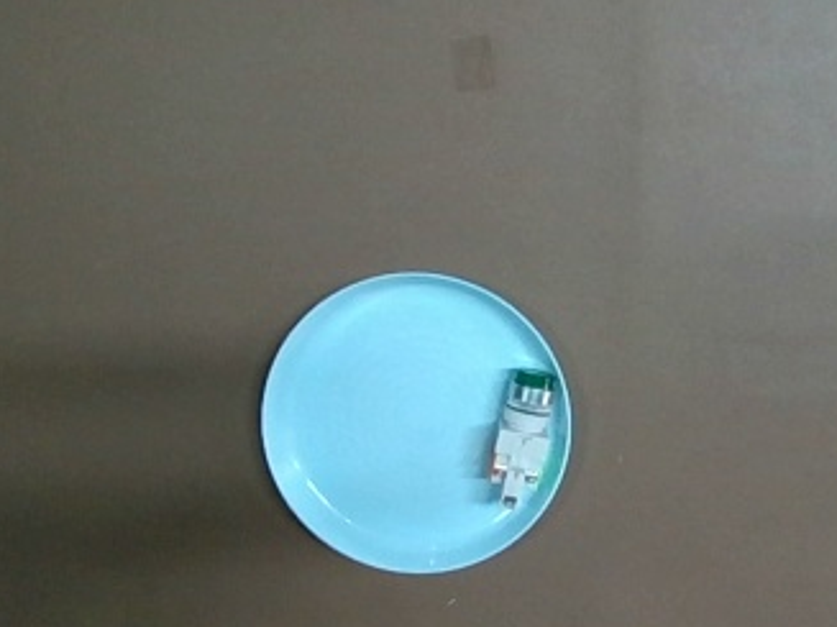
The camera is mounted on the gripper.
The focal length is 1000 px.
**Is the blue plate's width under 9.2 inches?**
yes

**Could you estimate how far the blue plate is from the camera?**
Close to 23.7 inches.

